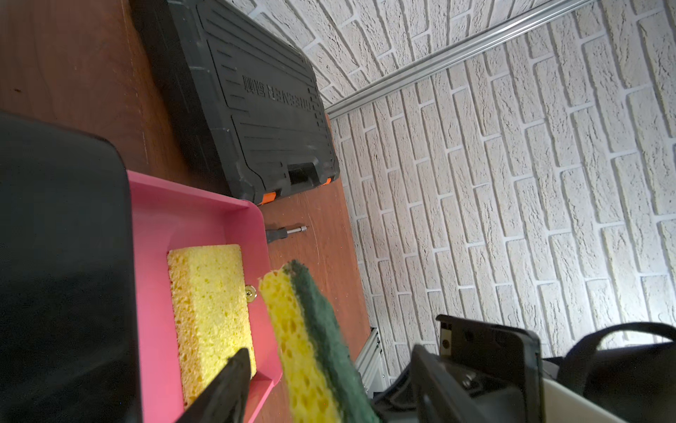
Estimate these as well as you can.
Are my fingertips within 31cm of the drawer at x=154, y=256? yes
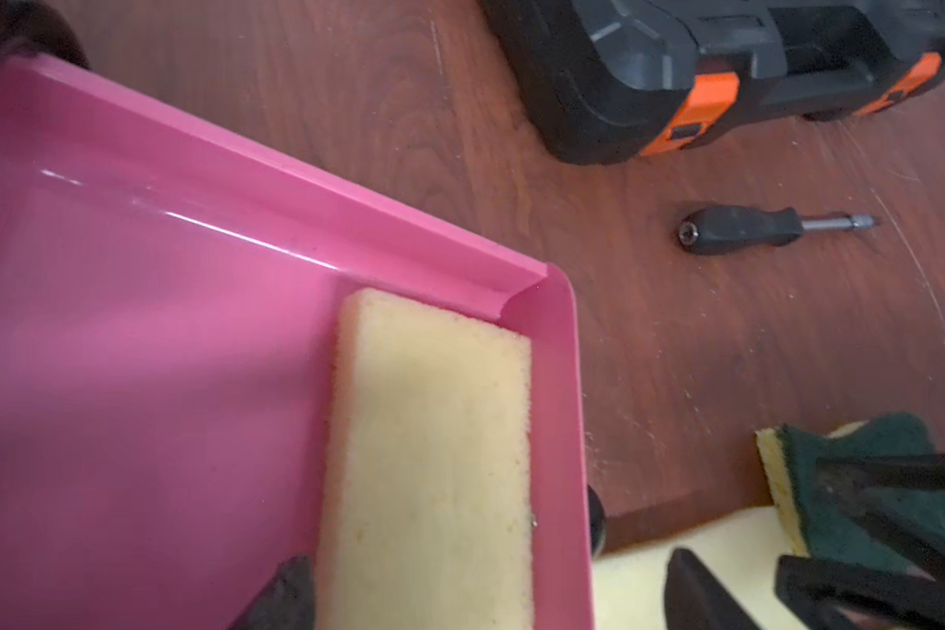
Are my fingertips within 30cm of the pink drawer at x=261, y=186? yes
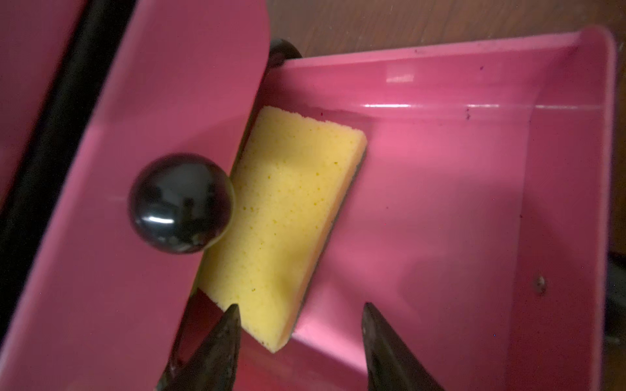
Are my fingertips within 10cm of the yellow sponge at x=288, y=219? yes
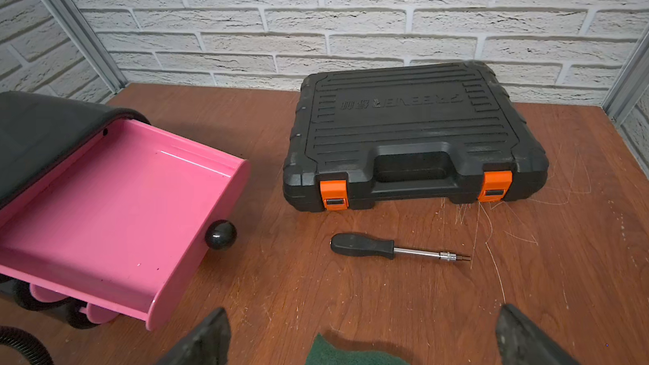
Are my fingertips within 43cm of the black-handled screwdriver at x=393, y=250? yes
